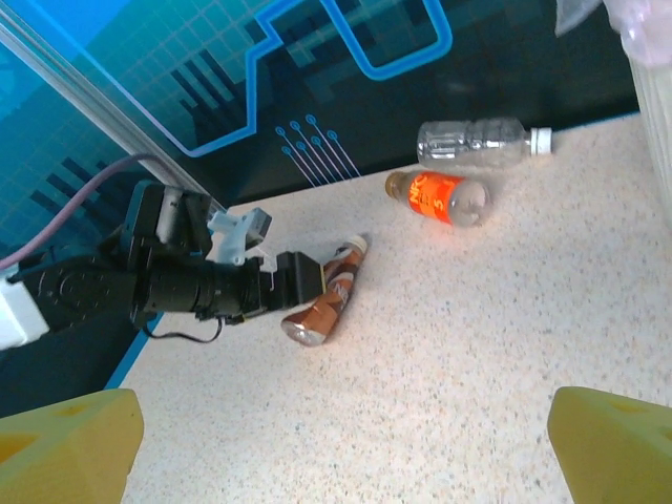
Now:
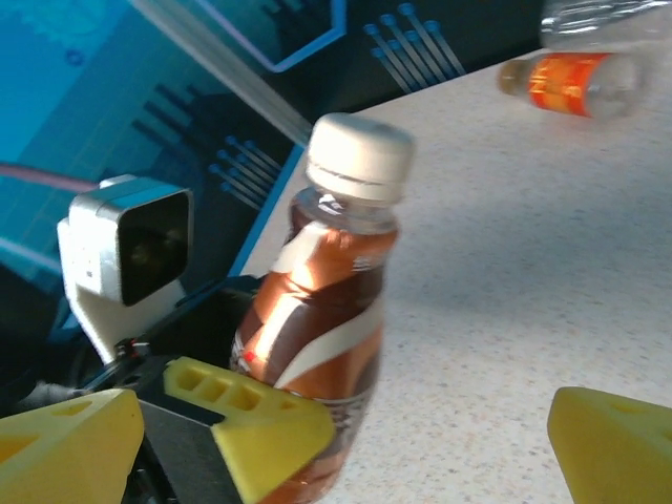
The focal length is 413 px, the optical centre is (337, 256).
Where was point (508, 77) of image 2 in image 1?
[394, 185]
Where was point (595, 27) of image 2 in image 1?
[455, 155]
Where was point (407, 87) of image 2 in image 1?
[312, 182]
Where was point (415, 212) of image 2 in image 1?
hidden
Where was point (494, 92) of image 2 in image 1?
[383, 195]
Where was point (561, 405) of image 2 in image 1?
on the gripper
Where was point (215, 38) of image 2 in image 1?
[132, 121]
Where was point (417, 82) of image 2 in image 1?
[320, 178]
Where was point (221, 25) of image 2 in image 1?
[138, 111]
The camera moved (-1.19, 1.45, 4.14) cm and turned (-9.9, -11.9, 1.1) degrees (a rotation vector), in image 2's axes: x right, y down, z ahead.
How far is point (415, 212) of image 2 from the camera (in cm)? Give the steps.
In image 1: hidden, so can't triangulate
Depth ~ 54.2 cm
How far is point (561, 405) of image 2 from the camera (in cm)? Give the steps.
In image 1: it moves with the camera, so can't triangulate
Depth ~ 8.9 cm
